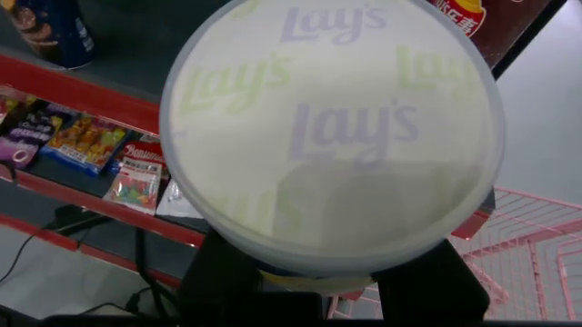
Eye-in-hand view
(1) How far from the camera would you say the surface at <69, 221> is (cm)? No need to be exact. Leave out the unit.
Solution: 102
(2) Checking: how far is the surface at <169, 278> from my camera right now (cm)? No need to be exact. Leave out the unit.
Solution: 101
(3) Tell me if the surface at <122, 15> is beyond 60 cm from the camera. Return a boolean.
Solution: False
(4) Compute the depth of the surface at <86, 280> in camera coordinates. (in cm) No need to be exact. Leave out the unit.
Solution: 103
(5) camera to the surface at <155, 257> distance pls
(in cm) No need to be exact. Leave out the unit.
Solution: 103
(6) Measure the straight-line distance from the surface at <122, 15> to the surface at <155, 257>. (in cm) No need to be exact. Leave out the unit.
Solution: 85
